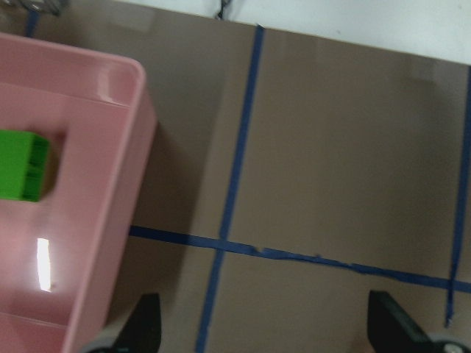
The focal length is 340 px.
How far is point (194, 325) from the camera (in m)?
0.330
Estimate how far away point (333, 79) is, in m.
0.364
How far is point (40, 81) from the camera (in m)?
0.325
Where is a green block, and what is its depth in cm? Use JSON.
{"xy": [23, 150], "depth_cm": 31.0}
